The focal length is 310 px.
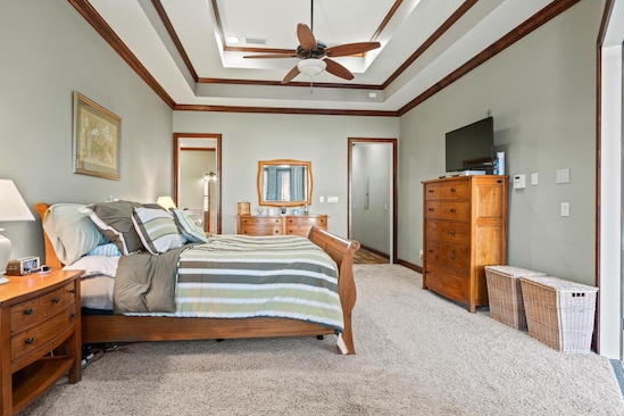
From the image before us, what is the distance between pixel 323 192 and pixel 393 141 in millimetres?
1626

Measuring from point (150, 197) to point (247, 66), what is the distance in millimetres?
2391

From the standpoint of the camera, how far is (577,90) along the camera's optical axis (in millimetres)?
2645

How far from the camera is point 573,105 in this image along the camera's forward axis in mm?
2683

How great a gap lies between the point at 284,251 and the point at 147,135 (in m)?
2.93

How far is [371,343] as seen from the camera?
247cm

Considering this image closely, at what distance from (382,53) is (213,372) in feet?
13.5

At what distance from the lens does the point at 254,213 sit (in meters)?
5.60

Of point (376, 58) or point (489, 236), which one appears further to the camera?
point (376, 58)

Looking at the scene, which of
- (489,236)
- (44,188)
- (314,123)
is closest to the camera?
(44,188)

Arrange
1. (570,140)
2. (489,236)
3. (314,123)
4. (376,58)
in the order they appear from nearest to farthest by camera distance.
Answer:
(570,140), (489,236), (376,58), (314,123)

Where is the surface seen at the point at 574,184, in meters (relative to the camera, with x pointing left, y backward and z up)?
(-2.10, -2.67, 0.19)

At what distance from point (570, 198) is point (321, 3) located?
3.00 m

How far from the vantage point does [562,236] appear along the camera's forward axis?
277 centimetres

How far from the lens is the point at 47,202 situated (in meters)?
2.17

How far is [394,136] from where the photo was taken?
5963mm

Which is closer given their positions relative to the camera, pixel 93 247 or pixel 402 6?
pixel 93 247

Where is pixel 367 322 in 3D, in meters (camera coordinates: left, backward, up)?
(-0.51, -2.92, -1.06)

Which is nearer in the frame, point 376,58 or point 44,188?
point 44,188

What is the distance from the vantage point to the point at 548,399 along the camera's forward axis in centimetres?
183

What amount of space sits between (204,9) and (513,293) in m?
3.91

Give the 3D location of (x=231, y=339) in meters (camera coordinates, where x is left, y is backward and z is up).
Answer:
(0.65, -2.46, -1.05)

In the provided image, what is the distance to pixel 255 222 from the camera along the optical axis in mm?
5211
